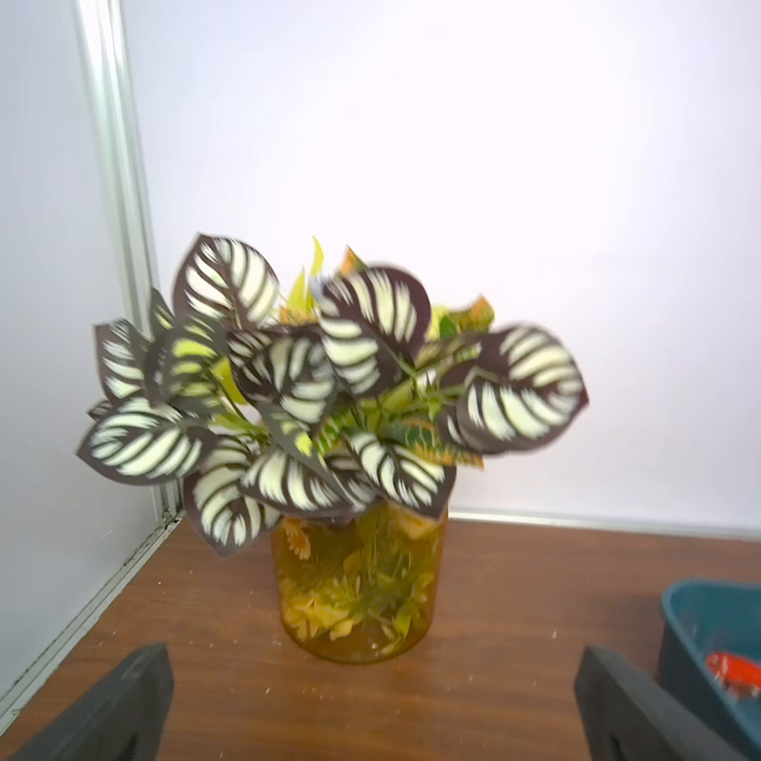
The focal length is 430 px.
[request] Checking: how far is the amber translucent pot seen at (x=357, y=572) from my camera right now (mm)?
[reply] ~318 mm
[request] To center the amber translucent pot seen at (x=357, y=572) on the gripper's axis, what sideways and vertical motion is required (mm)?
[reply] left: 5 mm, then down: 156 mm
